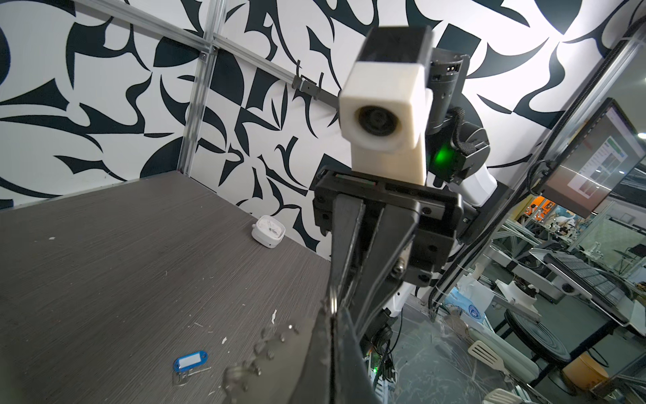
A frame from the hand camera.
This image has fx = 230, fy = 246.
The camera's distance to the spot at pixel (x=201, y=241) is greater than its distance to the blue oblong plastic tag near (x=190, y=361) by 22 cm.
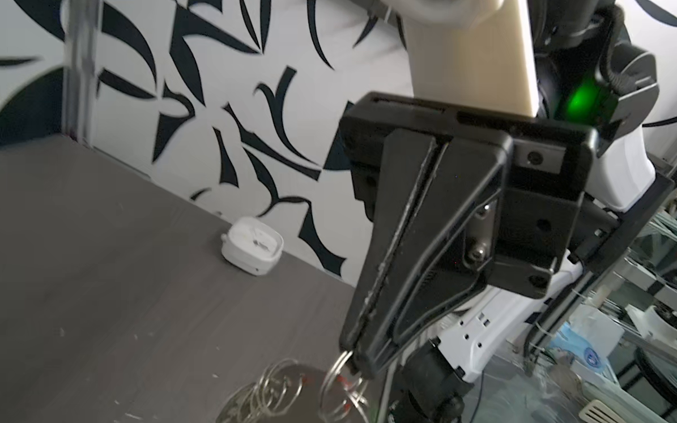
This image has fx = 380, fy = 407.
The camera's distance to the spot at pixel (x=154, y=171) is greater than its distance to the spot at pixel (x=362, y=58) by 20 cm.
